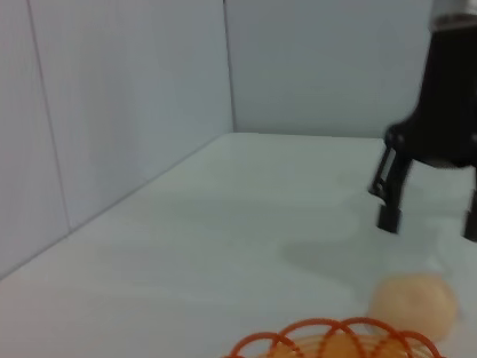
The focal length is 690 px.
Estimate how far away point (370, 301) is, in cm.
53.7
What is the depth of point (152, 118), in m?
0.79
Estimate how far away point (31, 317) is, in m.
0.54
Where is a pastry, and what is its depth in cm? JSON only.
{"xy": [415, 303], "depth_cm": 47.6}
